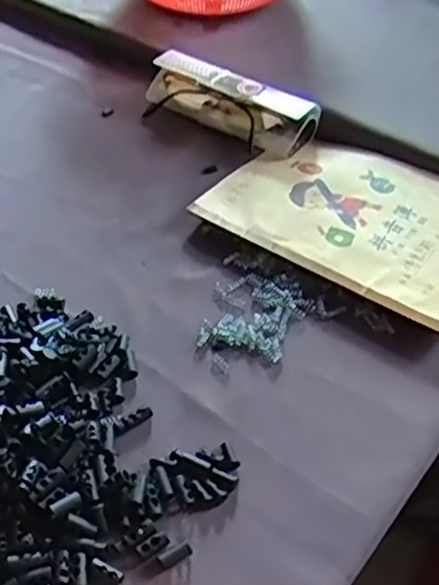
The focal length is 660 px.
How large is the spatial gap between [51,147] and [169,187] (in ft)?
0.402

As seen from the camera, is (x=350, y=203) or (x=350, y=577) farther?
(x=350, y=203)

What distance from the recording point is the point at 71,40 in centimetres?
71.4

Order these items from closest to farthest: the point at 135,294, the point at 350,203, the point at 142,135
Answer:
1. the point at 135,294
2. the point at 350,203
3. the point at 142,135

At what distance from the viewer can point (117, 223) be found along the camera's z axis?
0.519m

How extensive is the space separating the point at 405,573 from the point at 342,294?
385 mm

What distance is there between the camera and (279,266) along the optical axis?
48.2 cm

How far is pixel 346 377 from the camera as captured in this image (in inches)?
16.93

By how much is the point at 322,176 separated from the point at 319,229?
0.192 ft

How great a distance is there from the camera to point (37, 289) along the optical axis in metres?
0.466

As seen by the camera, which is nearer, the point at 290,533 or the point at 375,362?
the point at 290,533

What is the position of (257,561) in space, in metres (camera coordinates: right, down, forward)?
(0.021, 0.144, 0.347)

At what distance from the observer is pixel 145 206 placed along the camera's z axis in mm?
533

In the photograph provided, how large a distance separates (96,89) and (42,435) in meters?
0.394

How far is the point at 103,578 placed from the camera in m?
0.326

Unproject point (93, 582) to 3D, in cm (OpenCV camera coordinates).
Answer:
(-6.4, 14.9, 32.4)

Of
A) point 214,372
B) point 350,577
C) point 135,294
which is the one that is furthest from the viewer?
point 135,294

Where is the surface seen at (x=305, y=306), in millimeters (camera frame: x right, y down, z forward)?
(57, 10, 463)

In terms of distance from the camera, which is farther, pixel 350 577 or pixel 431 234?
pixel 431 234

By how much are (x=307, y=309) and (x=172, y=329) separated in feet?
0.302

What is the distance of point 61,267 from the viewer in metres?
0.487

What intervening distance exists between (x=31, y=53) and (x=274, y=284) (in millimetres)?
411

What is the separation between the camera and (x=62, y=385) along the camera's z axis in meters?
0.398
